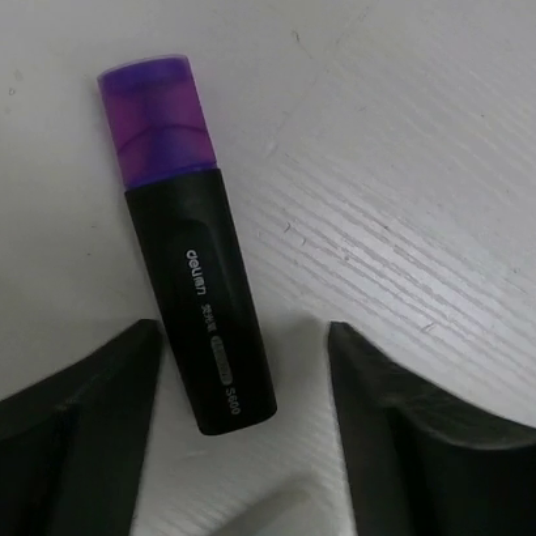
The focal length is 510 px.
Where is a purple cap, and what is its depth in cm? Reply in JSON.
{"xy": [149, 97], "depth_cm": 13.6}
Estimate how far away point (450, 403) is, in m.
0.085
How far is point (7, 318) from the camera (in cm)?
14.7
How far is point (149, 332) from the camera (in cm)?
13.8
